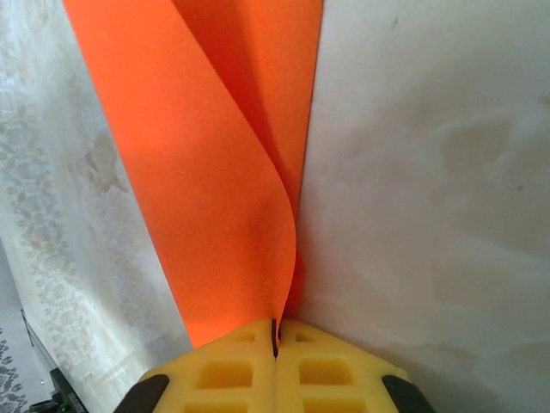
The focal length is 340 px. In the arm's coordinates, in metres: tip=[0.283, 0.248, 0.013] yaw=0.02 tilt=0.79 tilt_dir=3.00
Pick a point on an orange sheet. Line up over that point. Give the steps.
Orange sheet: at (203, 82)
Spot straight below the gripper: (286, 332)
Error right in the image ≈ -0.022 m
Error up in the image ≈ 0.066 m
Image right, in the arm's axes = (cos(yaw), sin(yaw)) = (cos(0.02), sin(0.02)) = (1.000, 0.020)
Image up, in the arm's axes = (-sin(yaw), cos(yaw)) = (-0.020, 1.000)
Move = error right · image right + error up · image up = -0.022 · (1.000, 0.020) + 0.066 · (-0.020, 1.000) = (-0.023, 0.066) m
New position = tip + move = (0.283, 0.248) + (-0.023, 0.066) = (0.260, 0.314) m
Distance to move = √((-0.023)² + 0.066²) = 0.070 m
Lined up before the move (within 0.02 m)? 0.070 ≥ 0.02, so no
